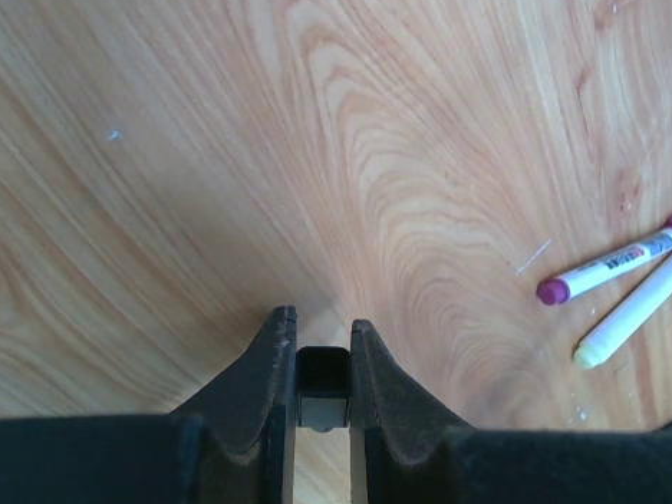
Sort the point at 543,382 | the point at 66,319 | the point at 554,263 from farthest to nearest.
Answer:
the point at 543,382
the point at 554,263
the point at 66,319

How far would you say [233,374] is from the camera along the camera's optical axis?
101mm

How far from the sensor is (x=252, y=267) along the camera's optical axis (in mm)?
140

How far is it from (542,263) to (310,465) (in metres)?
0.119

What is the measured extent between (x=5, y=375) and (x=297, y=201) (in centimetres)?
7.5

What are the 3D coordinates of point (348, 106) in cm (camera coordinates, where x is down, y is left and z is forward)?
(-3.7, -0.3, 14.2)

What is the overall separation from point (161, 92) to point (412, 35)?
6.9cm

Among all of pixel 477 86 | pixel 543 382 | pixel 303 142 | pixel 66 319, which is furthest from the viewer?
pixel 543 382

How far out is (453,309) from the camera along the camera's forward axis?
0.645 ft

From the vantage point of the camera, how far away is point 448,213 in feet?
0.586

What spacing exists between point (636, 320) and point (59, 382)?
0.258 m

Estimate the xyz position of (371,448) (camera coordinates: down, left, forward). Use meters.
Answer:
(0.024, -0.004, 0.068)

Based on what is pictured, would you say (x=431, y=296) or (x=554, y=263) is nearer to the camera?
(x=431, y=296)

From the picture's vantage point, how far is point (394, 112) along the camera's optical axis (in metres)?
0.152

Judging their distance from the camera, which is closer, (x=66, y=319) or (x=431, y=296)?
(x=66, y=319)

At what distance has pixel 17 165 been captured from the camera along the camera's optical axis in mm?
101

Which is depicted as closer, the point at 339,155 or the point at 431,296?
the point at 339,155

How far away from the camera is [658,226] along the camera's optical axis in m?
0.280

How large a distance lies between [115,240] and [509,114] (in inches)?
5.02

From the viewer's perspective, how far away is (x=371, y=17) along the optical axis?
13.7cm

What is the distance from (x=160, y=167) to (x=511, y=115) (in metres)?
0.117

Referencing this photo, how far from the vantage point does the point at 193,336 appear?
5.35 inches

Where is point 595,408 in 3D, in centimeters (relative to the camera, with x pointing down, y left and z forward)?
(8.6, -14.3, 30.8)
